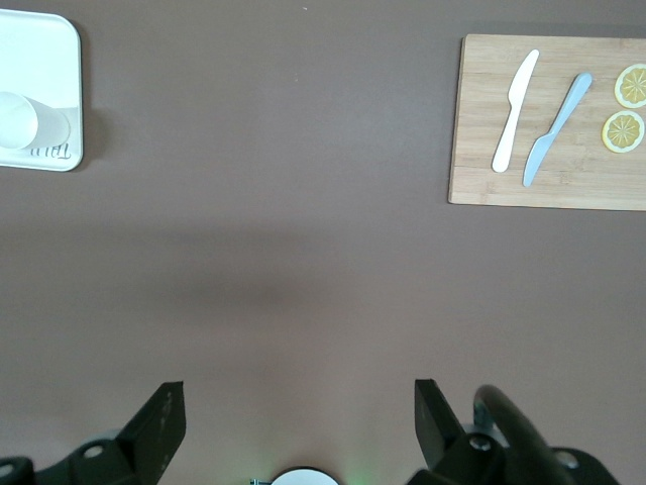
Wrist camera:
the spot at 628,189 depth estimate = 23 in.
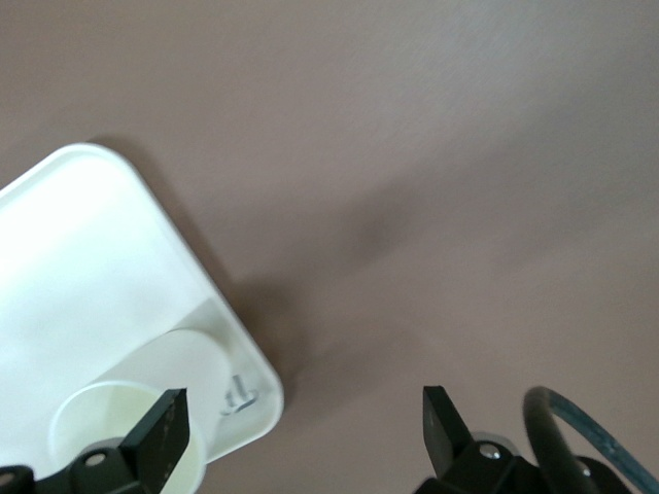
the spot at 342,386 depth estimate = 11 in.
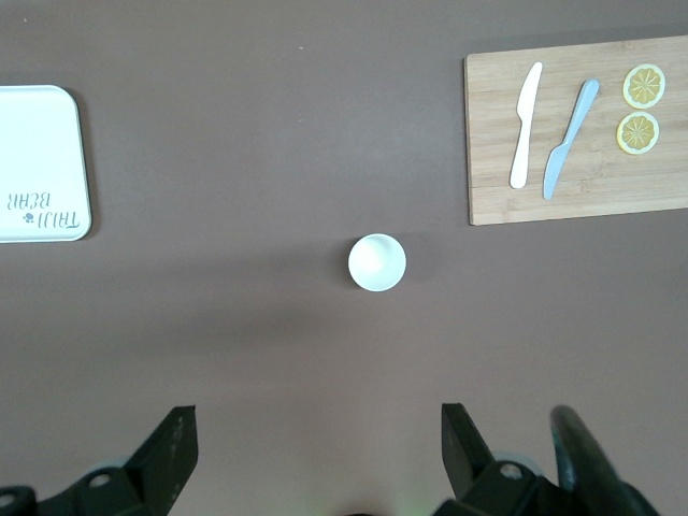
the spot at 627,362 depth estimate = 26 in.
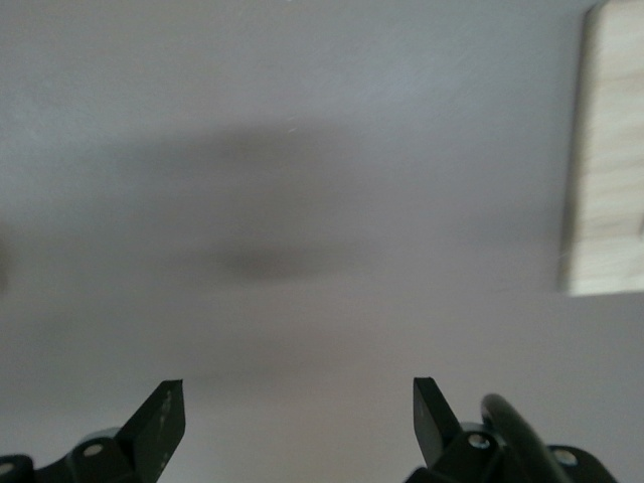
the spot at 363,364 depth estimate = 15 in.
